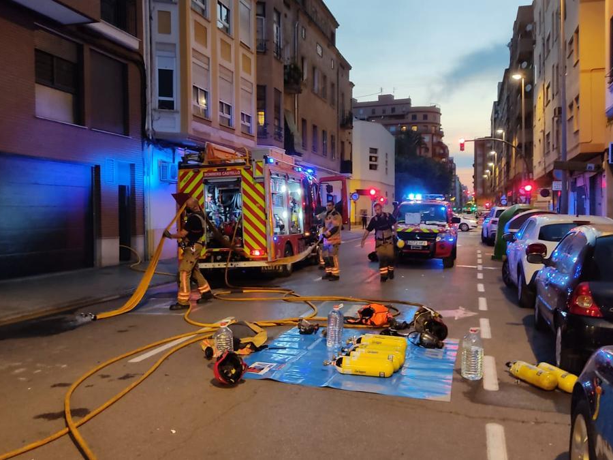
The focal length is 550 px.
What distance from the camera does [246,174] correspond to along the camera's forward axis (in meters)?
12.7

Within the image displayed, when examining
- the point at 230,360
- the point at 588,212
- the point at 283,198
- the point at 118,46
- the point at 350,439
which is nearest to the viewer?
the point at 350,439

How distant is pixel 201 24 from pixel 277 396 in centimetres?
1789

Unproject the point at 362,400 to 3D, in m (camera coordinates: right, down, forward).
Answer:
(0.49, 1.52, 4.95)

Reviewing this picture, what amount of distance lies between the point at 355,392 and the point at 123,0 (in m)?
16.2

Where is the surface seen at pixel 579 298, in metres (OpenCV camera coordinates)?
(2.52, 0.64, 5.26)

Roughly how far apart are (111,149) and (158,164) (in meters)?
2.69

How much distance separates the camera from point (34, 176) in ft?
46.1

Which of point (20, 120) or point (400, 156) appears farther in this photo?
point (400, 156)

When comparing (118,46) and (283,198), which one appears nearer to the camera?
(283,198)

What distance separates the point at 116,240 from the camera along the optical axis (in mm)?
16811

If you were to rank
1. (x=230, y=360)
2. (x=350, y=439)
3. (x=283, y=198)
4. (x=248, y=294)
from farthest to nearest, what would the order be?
(x=283, y=198), (x=248, y=294), (x=230, y=360), (x=350, y=439)

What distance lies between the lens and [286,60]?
99.2ft

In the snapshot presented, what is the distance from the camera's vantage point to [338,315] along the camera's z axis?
6.66 metres

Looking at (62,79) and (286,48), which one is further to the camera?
(286,48)

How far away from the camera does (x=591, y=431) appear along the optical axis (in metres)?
3.10

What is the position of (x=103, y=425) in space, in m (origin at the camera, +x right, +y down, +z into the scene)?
(-1.64, 1.58, 4.35)

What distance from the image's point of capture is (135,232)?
17.6 metres

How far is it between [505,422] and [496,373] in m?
1.31

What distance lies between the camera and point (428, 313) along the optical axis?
281 inches

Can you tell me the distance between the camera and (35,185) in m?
14.1

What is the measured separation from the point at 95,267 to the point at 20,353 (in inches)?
386

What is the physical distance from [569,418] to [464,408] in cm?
80
